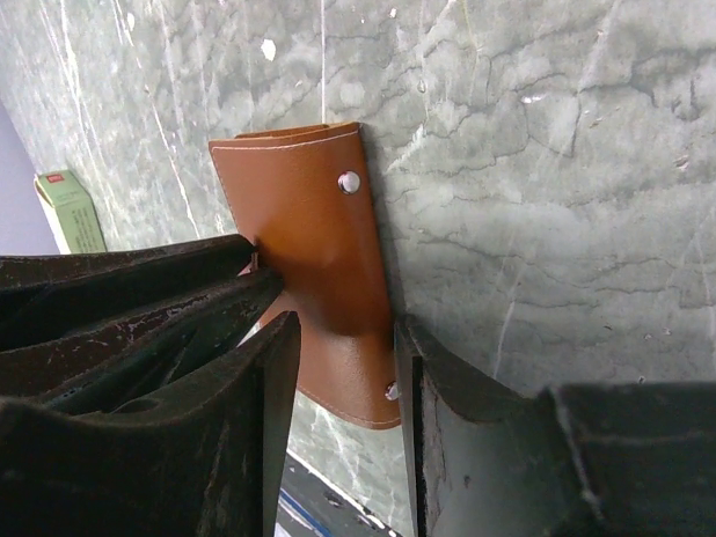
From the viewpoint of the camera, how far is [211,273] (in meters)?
0.16

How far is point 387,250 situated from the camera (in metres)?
0.14

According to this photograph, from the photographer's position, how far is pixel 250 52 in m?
0.15

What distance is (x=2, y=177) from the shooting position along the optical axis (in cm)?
60.9

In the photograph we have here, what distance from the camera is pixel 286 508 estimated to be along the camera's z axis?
0.34 meters

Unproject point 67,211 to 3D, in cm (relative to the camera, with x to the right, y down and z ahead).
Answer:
(-26.8, -5.3, 42.1)

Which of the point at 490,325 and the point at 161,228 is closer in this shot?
the point at 490,325

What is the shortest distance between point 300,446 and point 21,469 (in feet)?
0.86

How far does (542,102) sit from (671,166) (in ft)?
0.09

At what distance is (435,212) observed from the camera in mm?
123

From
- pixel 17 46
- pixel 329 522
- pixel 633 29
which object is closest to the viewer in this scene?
pixel 633 29

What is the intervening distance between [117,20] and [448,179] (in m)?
0.21

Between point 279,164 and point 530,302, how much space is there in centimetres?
8.0

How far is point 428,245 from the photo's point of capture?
130mm

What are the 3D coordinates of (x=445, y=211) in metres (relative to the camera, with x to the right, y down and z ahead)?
(0.023, -0.015, 0.120)

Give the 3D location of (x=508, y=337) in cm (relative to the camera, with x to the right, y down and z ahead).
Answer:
(4.0, 1.8, 12.2)

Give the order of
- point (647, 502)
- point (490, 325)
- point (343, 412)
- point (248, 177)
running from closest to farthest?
point (647, 502)
point (490, 325)
point (248, 177)
point (343, 412)

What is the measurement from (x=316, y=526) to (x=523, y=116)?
1.003ft

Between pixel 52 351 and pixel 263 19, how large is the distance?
0.11 m

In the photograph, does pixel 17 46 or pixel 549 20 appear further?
pixel 17 46

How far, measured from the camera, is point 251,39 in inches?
5.97

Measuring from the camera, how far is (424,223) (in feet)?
0.42

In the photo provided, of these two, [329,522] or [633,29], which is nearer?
[633,29]
